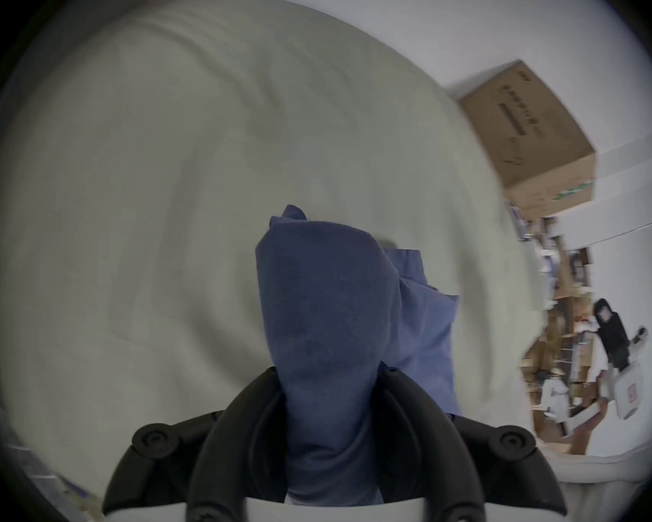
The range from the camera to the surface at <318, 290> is 85 mm.
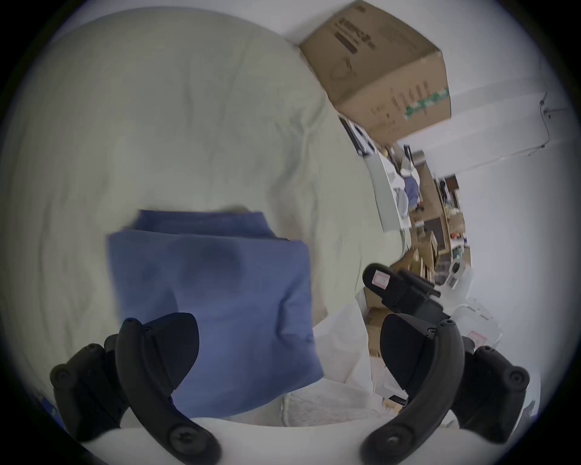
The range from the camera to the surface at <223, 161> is 208 mm.
